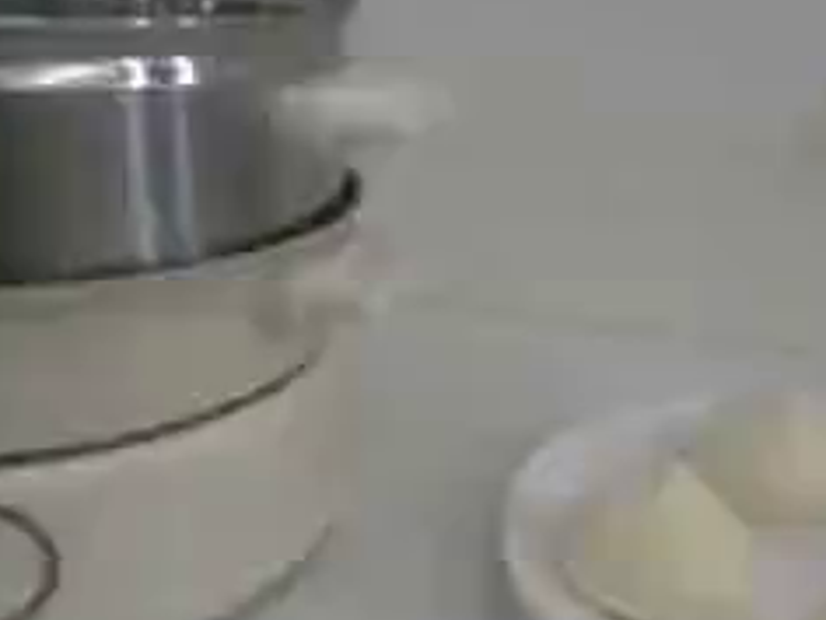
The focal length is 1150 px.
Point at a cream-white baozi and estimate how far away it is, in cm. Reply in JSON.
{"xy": [656, 551], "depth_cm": 46.7}
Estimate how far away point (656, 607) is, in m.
0.450
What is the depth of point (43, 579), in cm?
38.1
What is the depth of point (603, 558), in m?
0.468
